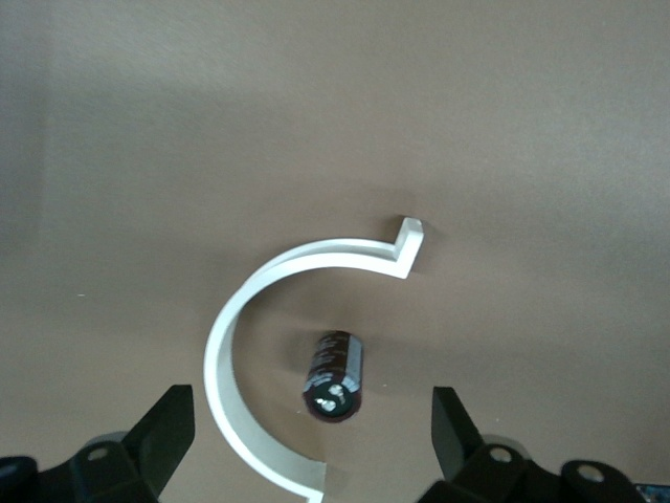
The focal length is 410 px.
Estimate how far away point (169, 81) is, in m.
0.207
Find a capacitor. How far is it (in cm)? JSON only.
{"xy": [335, 376], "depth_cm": 19.5}
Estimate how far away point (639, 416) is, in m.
0.236
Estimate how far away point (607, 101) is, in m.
0.192
